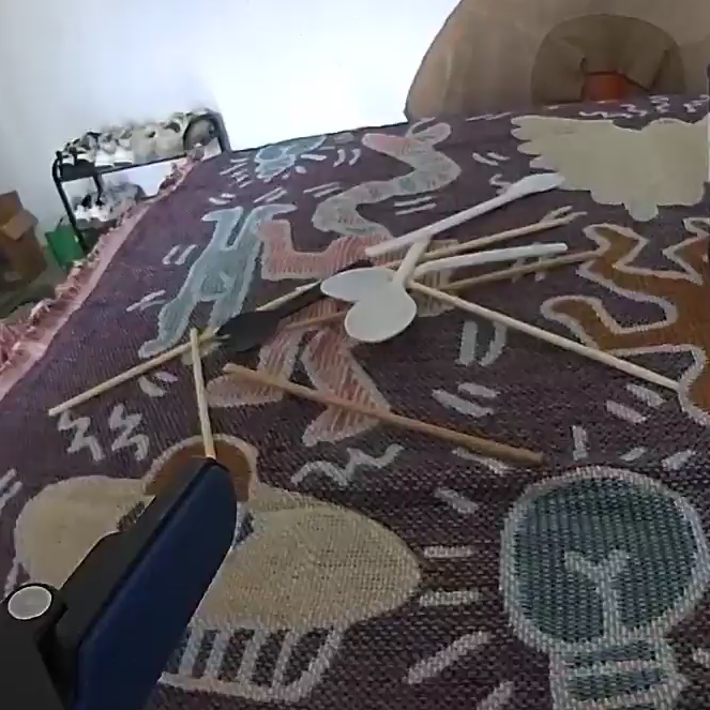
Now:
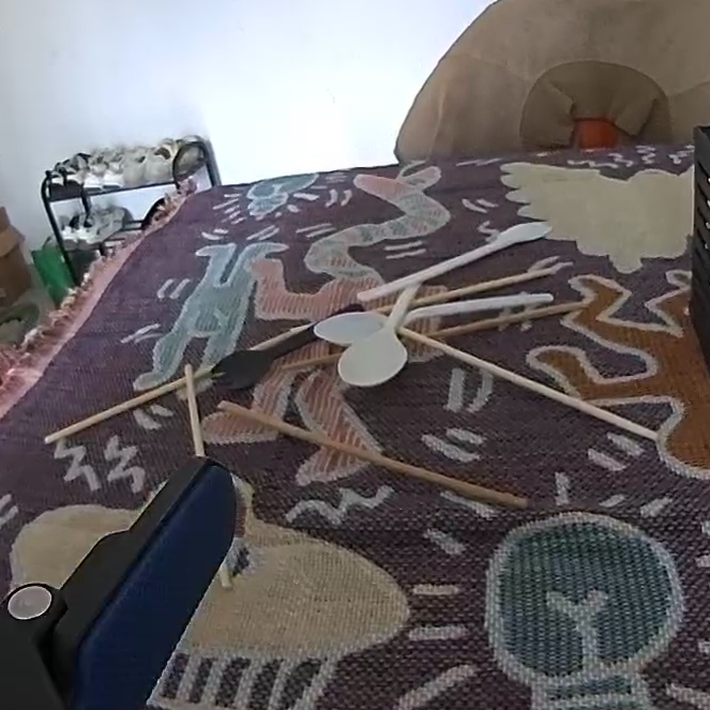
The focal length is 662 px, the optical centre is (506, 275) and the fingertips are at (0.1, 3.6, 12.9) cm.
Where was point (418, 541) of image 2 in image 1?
[428, 501]
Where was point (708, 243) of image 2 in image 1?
out of view
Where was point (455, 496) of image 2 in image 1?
[468, 453]
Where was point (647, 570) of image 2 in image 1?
[670, 527]
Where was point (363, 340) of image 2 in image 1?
[371, 295]
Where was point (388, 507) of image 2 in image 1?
[397, 466]
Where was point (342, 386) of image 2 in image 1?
[350, 342]
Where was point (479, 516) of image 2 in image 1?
[492, 473]
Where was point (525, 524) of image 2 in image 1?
[541, 480]
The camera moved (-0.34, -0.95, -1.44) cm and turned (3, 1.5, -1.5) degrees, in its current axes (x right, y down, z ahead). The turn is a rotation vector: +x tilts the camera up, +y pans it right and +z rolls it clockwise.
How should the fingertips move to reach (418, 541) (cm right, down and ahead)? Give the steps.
In image 1: (428, 501)
Lens distortion: too large to triangulate
Depth ~ 27.0 cm
Right of the camera ~ -3.9 cm
Down from the camera ~ 11.6 cm
Offset = (right, down, depth) - fingertips = (-3.9, 11.6, 27.0) - (0.1, 3.6, 12.9) = (-4.0, 8.0, 14.1) cm
If I closed now, would that point be between the fingertips? no
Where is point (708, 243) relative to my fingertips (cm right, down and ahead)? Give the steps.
In image 1: out of view, so can't triangulate
Depth ~ 34.7 cm
Right of the camera ~ 10.9 cm
Down from the camera ~ -1.7 cm
Offset = (right, down, depth) - fingertips = (10.9, -1.7, 34.7) - (0.1, 3.6, 12.9) = (10.8, -5.3, 21.8) cm
If I closed now, would that point be between the fingertips? no
